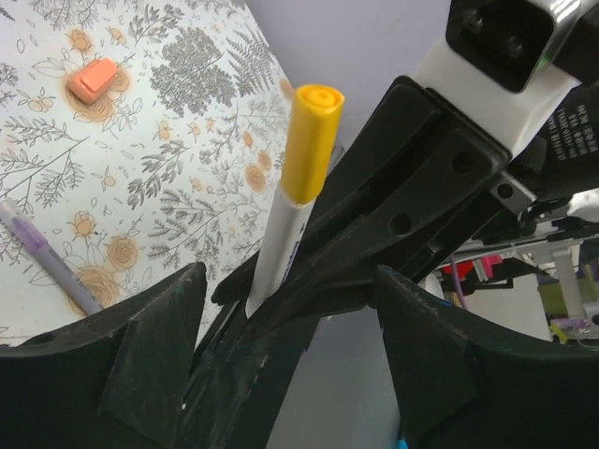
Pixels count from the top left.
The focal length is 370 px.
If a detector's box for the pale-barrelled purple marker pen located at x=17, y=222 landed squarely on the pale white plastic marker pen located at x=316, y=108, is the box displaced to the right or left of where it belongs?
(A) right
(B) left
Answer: (A)
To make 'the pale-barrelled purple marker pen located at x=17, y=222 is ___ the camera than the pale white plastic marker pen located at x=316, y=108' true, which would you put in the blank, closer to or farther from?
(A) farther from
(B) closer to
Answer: (A)
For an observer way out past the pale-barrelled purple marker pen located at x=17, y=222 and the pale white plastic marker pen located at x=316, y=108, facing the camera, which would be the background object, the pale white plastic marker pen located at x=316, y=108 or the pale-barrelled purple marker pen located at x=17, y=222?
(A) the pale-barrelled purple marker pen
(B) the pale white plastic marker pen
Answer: (B)
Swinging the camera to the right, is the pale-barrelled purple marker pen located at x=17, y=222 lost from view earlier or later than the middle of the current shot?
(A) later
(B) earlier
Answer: (B)
